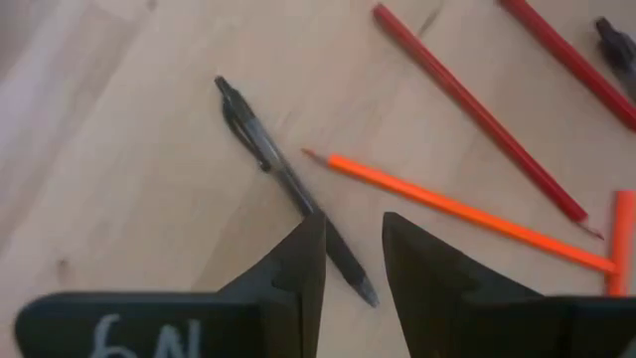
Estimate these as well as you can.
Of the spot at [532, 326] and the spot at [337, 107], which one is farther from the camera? spot at [337, 107]
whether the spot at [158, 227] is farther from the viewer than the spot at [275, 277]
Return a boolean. True
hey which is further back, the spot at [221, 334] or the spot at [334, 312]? spot at [334, 312]
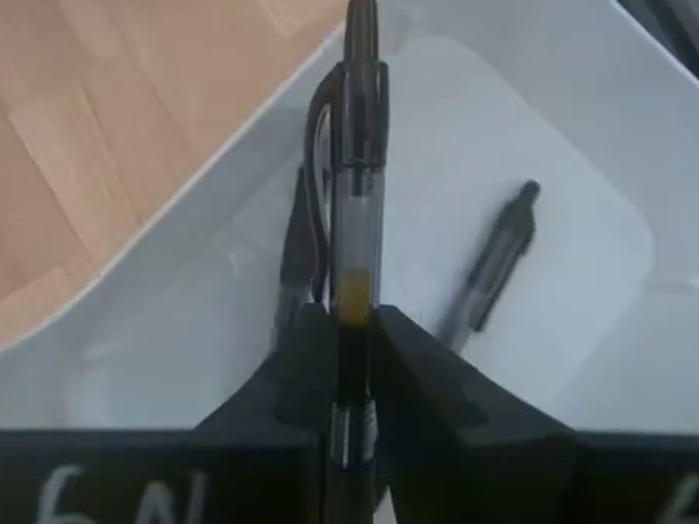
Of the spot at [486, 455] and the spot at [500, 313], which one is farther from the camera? spot at [500, 313]
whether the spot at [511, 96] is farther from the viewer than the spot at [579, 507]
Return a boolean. True
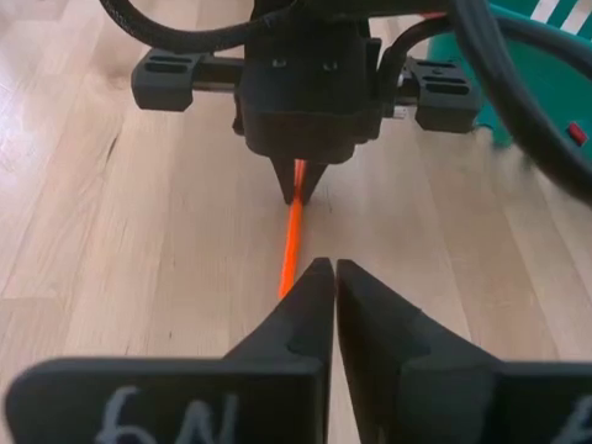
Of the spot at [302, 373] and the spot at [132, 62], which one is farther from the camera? spot at [132, 62]
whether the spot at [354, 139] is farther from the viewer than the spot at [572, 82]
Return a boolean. False
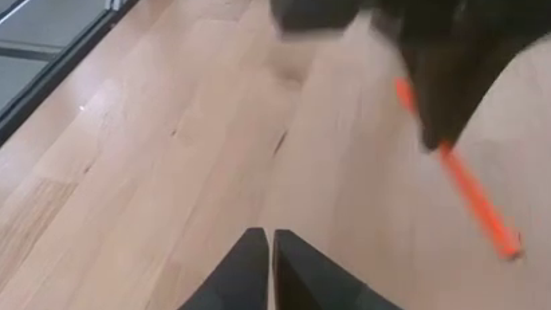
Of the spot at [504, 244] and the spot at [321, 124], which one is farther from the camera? spot at [321, 124]
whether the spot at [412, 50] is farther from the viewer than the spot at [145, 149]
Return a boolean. False
